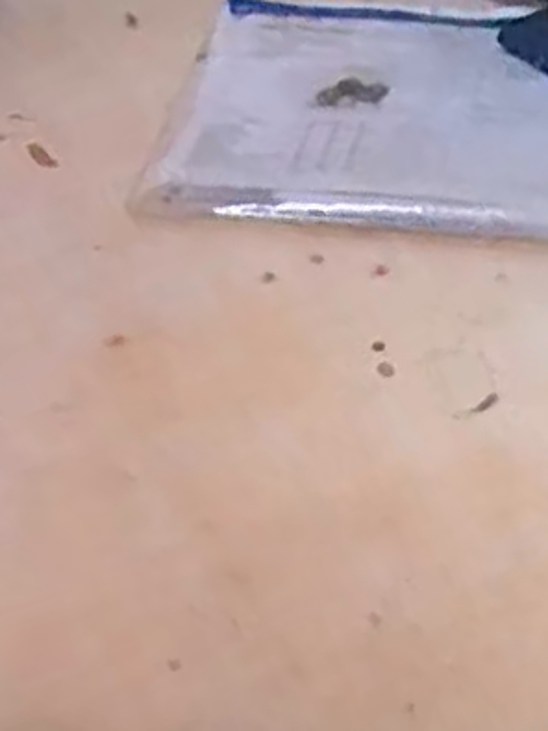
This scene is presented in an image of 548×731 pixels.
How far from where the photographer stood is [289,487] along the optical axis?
0.501 metres

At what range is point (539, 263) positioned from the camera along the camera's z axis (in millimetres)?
599

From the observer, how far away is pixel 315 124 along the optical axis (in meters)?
0.683

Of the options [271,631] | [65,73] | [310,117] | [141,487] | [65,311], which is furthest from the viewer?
[65,73]

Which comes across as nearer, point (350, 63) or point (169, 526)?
point (169, 526)

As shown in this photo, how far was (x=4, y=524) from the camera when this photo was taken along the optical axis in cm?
48.8

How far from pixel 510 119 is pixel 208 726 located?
42.0cm

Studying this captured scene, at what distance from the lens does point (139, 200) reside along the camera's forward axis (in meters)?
0.656

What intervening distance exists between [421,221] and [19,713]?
0.343 metres

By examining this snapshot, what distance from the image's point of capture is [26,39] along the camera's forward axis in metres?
0.839

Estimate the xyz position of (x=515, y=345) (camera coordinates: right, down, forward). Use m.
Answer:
(0.120, -0.010, 0.553)

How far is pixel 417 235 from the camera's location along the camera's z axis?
2.026ft

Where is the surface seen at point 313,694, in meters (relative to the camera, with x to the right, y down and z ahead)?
(0.015, 0.127, 0.422)

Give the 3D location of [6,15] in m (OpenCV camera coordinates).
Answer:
(-0.192, -0.252, 0.858)

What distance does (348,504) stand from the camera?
0.492m

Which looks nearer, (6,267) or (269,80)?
(6,267)

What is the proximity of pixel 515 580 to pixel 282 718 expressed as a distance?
0.114m

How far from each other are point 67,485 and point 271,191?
225mm

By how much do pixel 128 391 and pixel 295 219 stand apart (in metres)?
0.150

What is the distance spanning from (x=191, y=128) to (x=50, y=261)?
0.456ft

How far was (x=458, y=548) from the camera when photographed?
46.9 centimetres

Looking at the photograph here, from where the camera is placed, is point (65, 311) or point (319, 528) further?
point (65, 311)

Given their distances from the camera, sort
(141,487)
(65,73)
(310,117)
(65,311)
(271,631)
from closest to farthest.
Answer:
(271,631) < (141,487) < (65,311) < (310,117) < (65,73)
